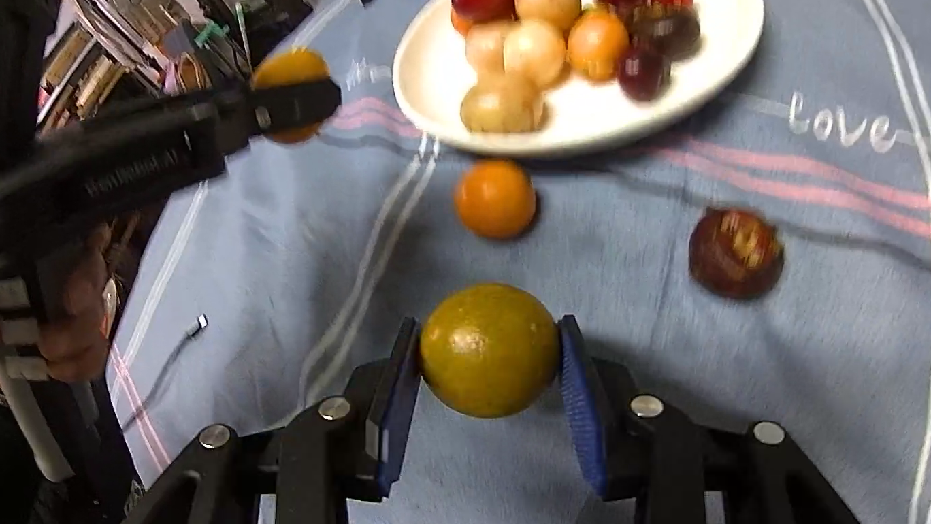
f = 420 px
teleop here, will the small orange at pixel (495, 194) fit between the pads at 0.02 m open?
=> No
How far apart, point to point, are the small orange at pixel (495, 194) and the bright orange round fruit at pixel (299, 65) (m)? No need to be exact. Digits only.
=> 0.10
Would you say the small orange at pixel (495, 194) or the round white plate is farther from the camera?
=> round white plate
